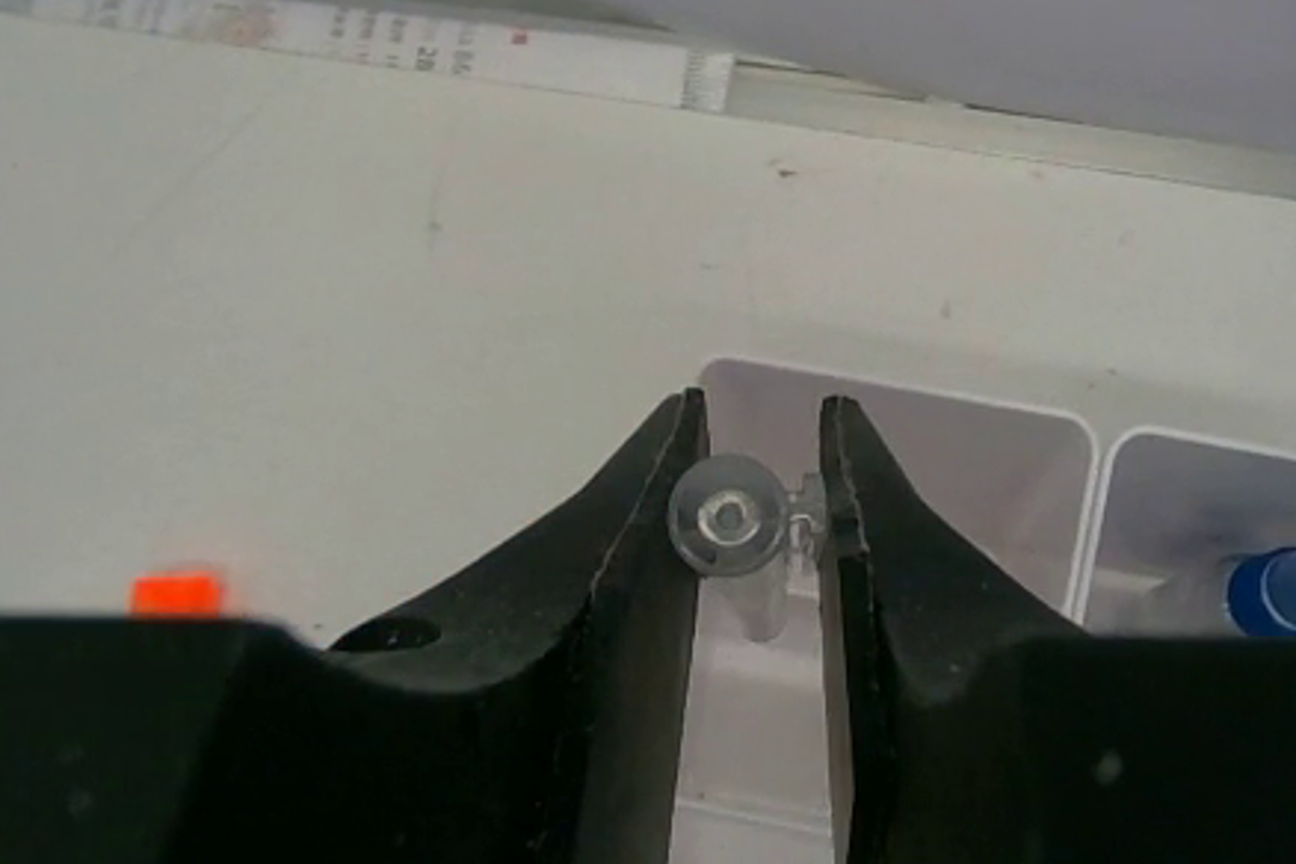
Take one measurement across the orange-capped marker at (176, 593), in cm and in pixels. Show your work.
Real size ~ 2.8 cm
Endpoints: (131, 593), (223, 593)
Size in the image = 223 - 131 = 92 px
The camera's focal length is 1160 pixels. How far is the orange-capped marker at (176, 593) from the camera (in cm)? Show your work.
Distance = focal length * real size / size in the image = 1160 * 2.8 / 92 = 35.3 cm
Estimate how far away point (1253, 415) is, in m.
0.41
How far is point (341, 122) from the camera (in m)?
0.45
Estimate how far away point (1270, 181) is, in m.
0.46
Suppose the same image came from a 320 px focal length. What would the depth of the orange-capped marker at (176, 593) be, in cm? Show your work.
Distance = focal length * real size / size in the image = 320 * 2.8 / 92 = 9.7 cm
